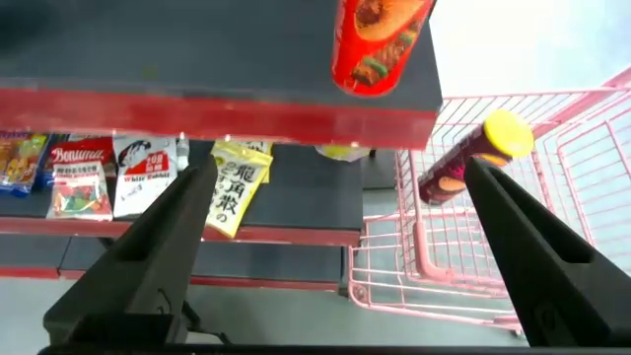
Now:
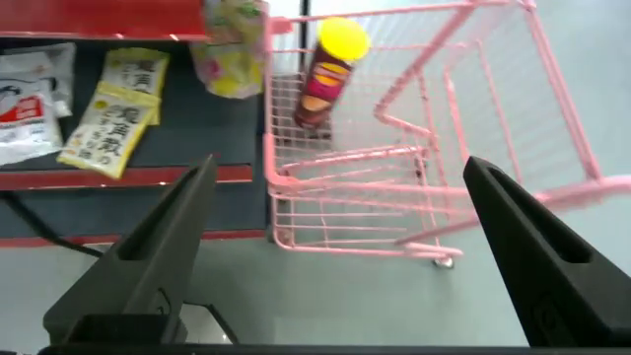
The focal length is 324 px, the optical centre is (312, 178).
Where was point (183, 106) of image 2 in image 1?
[293, 166]
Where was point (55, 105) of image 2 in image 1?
[179, 159]
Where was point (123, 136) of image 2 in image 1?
[239, 194]
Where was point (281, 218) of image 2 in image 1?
[357, 273]
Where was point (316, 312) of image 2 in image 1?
out of view
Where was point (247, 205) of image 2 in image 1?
[325, 258]
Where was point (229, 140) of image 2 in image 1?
[337, 203]
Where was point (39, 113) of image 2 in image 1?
[165, 168]
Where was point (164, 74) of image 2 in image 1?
hidden
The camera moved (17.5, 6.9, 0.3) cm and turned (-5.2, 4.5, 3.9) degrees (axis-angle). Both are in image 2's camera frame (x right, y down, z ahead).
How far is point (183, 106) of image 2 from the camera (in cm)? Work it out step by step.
Same point in image 1: (293, 166)
Lens distortion: small
Corrected for the turn = (293, 166) rotated by (5.2, -4.5, -3.9) degrees = (265, 138)
Disparity in x = 265 − 183 = 82 px
Pixels from centre = 265 − 312 = -47 px
Depth = (focal length × move right − pixels from centre × move ahead) / disparity = (324 × 17.5 − (-47) × 0.3) / 82 = (5670 − (-14.1)) / 82 = 5684.1 / 82 = 69.3 cm
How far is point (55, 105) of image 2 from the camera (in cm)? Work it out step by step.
Same point in image 1: (179, 159)
Lens distortion: small
Corrected for the turn = (179, 159) rotated by (5.2, -4.5, -3.9) degrees = (145, 138)
Disparity in x = 145 − 55 = 90 px
Pixels from centre = 145 − 312 = -167 px
Depth = (focal length × move right − pixels from centre × move ahead) / disparity = (324 × 17.5 − (-167) × 0.3) / 90 = (5670 − (-50.1)) / 90 = 5720.1 / 90 = 63.6 cm
